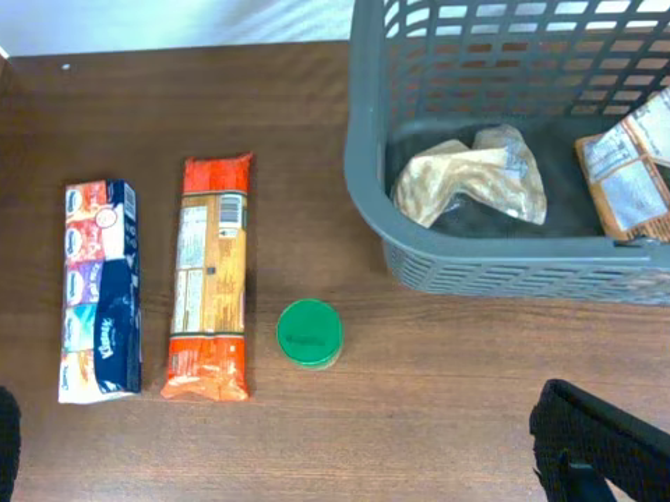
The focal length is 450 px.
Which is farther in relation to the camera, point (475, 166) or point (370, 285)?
point (370, 285)

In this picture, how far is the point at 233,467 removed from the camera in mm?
488

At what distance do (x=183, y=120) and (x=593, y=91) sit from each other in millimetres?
522

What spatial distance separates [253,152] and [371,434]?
0.388m

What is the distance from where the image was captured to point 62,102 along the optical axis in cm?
66.2

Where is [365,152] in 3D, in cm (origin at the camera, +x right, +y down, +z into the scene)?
(1.9, -6.3, 29.1)

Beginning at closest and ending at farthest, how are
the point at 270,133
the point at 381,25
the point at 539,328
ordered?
the point at 381,25
the point at 539,328
the point at 270,133

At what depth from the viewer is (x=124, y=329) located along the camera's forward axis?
0.499 metres

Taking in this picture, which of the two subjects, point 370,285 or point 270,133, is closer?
point 370,285

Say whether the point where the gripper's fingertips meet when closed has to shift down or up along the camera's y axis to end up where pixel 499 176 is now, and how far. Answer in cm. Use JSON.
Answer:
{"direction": "up", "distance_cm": 11.4}

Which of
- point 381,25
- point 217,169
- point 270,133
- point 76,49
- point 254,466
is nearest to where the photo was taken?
point 381,25

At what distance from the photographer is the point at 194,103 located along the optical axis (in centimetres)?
65.0

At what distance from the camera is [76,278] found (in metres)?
0.509

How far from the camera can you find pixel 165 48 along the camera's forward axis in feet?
2.250

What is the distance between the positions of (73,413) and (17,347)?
586 millimetres

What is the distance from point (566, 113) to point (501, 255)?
38.5cm

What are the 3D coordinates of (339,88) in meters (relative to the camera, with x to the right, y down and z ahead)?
(0.006, -0.232, 0.647)

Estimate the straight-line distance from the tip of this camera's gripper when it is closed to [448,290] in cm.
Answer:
42.1

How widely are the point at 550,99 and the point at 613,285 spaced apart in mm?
255

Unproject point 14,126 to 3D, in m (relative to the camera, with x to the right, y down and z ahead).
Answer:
(-0.486, -0.190, 0.651)

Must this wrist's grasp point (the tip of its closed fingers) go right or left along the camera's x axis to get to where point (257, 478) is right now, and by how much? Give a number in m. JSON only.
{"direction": "left", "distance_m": 0.077}

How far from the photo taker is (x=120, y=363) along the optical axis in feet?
1.577

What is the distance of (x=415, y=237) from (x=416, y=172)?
0.775 feet

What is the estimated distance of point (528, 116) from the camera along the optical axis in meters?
0.568

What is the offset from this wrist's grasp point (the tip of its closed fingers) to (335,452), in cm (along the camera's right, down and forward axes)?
(0.8, 18.5, 39.6)

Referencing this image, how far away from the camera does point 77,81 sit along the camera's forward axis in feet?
2.211

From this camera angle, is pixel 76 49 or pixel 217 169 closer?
pixel 217 169
